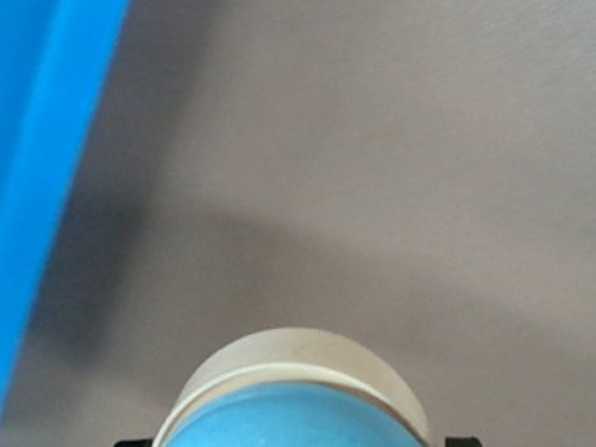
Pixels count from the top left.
What's the distance to the point at [235, 428] from the camera position? (Unit: inches) -> 5.1 inches
camera to the point at [21, 427] distance pls
(Unit: inches) -> 10.0 inches
In this picture, how far from the camera is the point at [296, 360]? (Unit: inches) -> 5.6 inches
does the point at [35, 250] exceed 17 inches in distance from the camera -> no
How much distance separates the camera from the point at [324, 392]? (Unit: inches) -> 5.3 inches
Range to the point at [94, 204]? (Unit: inches) -> 8.9 inches
Distance of the point at [353, 136] from the lens? (Unit: inches) -> 8.3 inches
